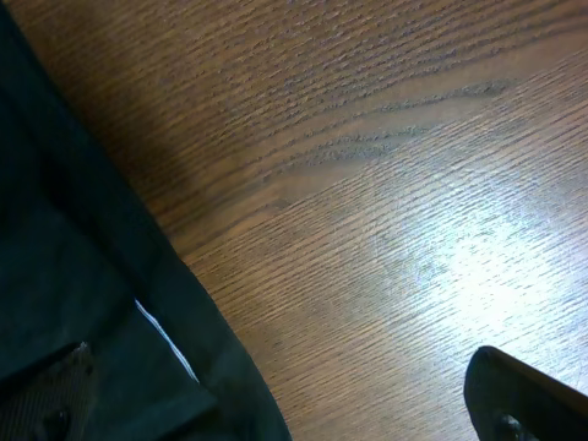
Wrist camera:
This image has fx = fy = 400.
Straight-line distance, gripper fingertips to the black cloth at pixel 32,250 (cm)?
11.6 cm

